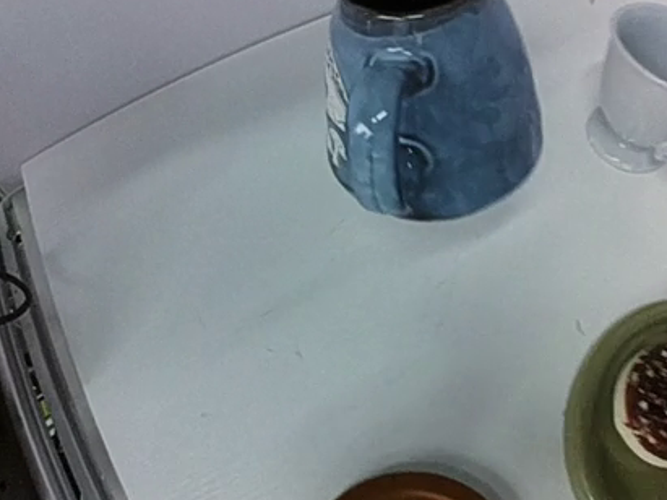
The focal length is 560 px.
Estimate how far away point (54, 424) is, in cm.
28.1
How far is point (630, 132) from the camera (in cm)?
33.6
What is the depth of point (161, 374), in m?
0.298
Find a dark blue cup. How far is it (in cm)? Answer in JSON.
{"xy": [432, 104], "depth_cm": 18.4}
